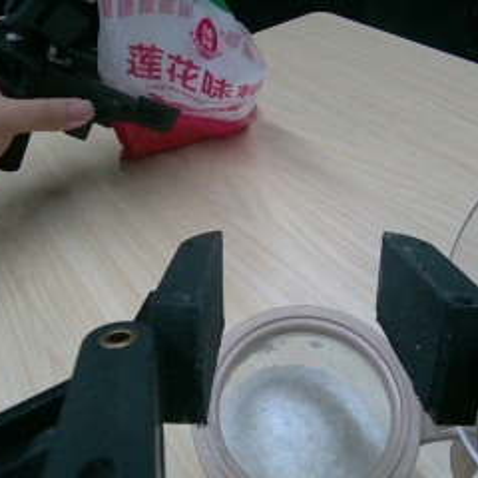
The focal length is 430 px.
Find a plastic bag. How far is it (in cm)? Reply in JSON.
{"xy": [178, 52], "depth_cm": 31.7}
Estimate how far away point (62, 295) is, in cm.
30.6
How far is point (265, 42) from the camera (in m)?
0.58
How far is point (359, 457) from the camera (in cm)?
14.9
